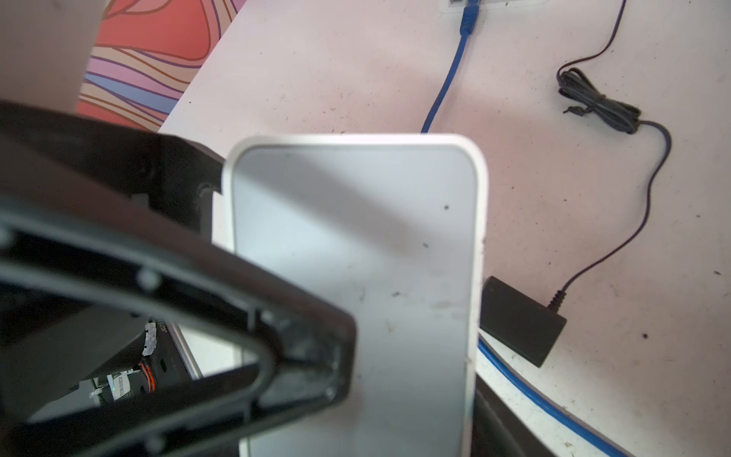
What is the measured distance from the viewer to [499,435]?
63 millimetres

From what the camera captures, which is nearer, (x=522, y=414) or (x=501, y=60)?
(x=522, y=414)

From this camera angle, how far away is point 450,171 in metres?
0.07

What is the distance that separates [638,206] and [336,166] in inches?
9.24

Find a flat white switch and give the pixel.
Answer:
(356, 256)

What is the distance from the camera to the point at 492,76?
0.24 metres

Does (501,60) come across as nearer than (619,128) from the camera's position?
No

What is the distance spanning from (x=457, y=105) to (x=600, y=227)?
14.6 centimetres

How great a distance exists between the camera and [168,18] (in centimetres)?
40.6

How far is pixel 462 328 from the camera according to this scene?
0.234 feet

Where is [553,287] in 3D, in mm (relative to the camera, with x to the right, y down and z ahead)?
(149, 41, 187)

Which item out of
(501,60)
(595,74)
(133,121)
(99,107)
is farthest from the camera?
(133,121)

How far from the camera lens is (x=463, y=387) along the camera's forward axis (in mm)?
73

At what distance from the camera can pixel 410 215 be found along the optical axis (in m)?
0.07

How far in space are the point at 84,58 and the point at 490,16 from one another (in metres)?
0.31

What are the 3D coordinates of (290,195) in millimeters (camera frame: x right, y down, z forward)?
(-16, -8, 67)

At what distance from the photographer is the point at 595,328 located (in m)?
0.17
